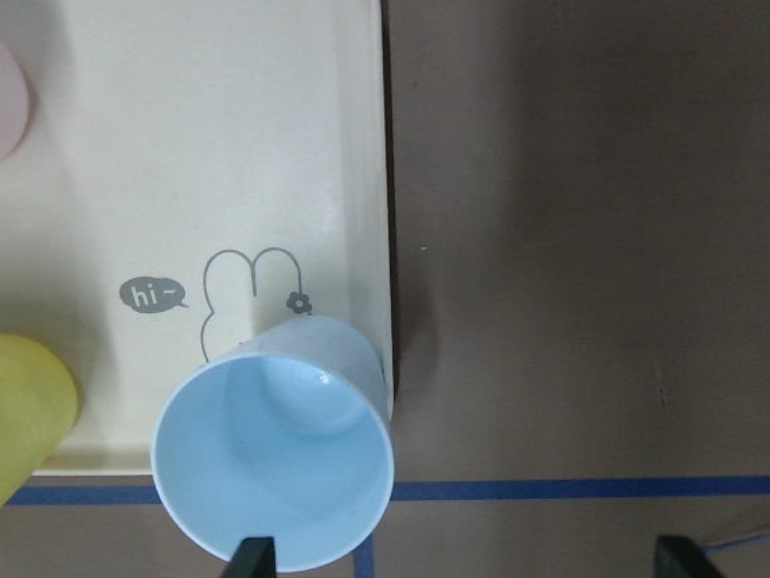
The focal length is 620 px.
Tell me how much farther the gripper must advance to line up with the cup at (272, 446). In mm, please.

96 millimetres

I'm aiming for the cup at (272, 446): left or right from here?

left

